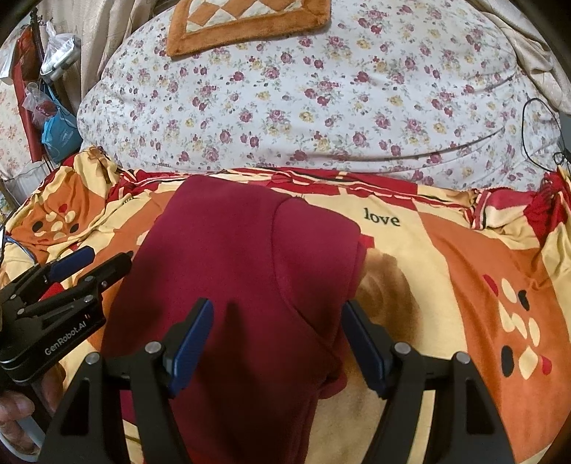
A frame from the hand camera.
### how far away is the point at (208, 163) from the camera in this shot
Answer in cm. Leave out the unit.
44.9

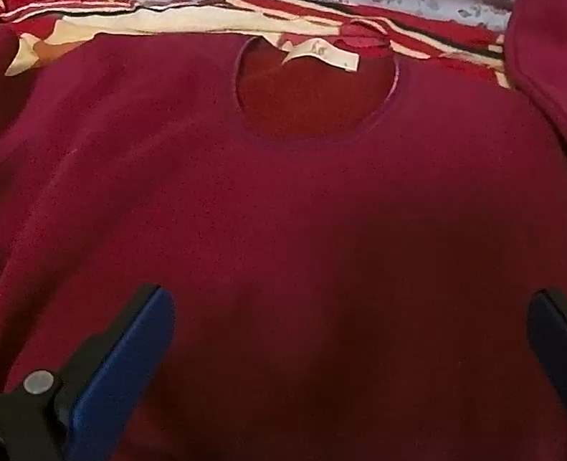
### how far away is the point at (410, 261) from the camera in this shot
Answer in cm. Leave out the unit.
17.6

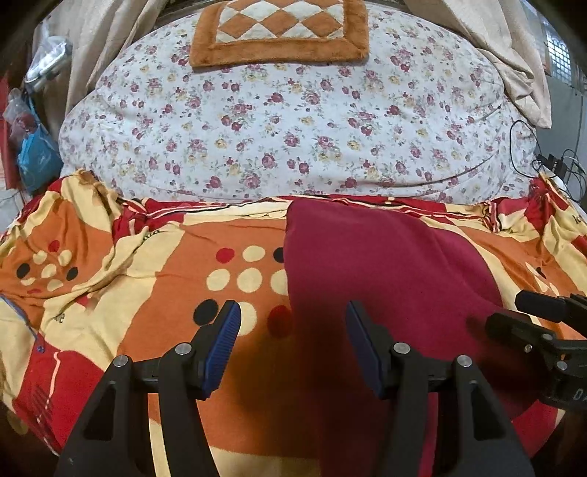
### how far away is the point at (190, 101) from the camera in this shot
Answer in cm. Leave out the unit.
38.7

